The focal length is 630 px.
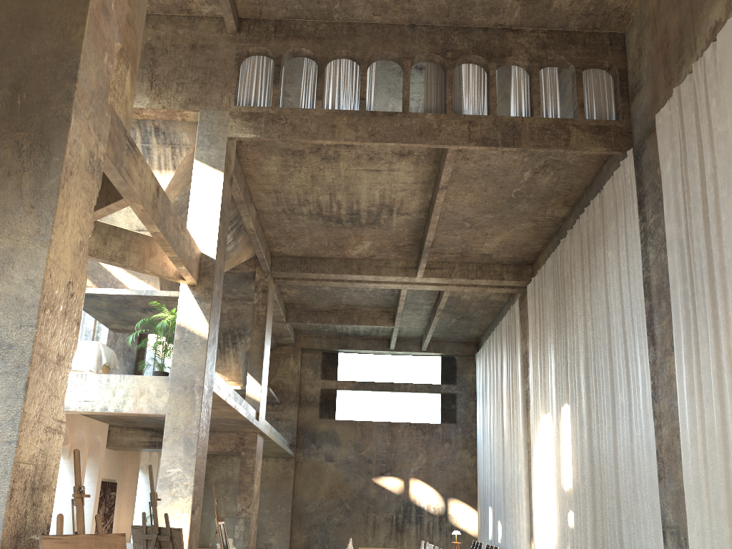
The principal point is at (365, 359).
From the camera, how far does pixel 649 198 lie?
455 inches

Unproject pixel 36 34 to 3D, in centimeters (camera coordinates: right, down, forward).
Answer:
(-254, -250, 484)

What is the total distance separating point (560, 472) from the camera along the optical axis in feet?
51.1

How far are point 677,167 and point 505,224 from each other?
688 centimetres

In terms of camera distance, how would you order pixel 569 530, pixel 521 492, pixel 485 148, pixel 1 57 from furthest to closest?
pixel 521 492
pixel 569 530
pixel 485 148
pixel 1 57

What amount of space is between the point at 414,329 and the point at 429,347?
6.13 feet

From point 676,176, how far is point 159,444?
1462 cm

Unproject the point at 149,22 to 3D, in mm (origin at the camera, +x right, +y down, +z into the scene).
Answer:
(-4449, -6933, 12926)

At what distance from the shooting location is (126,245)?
10.8 m

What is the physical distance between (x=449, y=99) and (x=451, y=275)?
24.4ft

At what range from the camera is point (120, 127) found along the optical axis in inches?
305

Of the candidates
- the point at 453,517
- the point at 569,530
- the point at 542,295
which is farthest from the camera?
the point at 453,517

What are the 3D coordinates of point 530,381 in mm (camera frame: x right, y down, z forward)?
(4897, 651, 18670)

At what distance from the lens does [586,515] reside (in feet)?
45.0

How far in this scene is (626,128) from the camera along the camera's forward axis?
40.9 ft

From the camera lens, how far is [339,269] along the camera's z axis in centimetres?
1949

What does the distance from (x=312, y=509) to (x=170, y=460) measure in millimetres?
16850

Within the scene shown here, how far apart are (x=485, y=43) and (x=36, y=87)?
1052 centimetres

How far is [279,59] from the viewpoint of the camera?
12.8 metres

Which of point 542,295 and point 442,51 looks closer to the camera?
point 442,51

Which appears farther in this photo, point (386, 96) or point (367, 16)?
point (386, 96)

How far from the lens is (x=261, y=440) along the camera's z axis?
745 inches

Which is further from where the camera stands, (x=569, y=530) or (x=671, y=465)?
(x=569, y=530)
